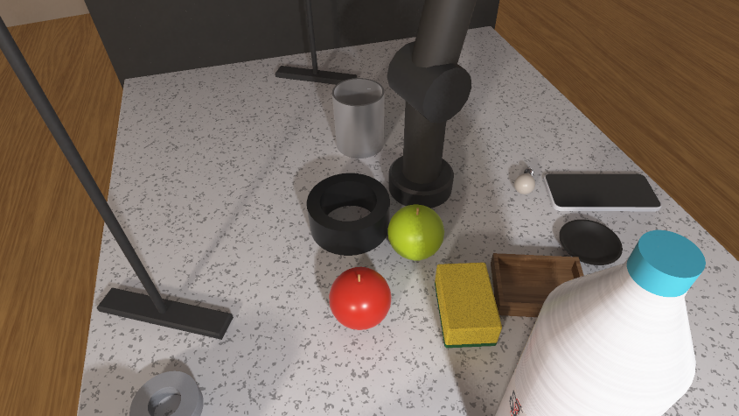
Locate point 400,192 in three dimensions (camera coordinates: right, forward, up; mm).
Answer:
(44, 678, 23)

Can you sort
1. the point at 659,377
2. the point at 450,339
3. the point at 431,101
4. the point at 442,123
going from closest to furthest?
the point at 659,377, the point at 450,339, the point at 431,101, the point at 442,123

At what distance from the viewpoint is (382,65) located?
0.983 metres

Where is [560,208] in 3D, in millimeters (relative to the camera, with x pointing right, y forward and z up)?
(272, 676, 0)

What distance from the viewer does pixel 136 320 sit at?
0.566m

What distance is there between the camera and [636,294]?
0.784 feet

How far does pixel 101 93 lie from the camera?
212.3 centimetres

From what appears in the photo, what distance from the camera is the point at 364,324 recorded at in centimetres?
52.0

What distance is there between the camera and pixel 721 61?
2.239 meters

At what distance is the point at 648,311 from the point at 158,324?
509 mm

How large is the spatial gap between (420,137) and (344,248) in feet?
0.574

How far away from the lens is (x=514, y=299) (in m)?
0.574

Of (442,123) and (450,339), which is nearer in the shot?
(450,339)

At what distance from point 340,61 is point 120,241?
65.1cm

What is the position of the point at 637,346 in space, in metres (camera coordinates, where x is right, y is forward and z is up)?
(0.139, 0.245, -0.072)

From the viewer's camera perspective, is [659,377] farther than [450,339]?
No

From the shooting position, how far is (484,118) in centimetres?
84.5

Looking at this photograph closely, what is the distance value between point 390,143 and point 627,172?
1.234 ft

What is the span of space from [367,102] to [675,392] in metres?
0.617

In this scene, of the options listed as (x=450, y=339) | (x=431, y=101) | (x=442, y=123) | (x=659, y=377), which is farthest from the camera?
(x=442, y=123)

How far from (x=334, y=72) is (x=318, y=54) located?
0.339 ft

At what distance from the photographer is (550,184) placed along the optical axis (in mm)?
710
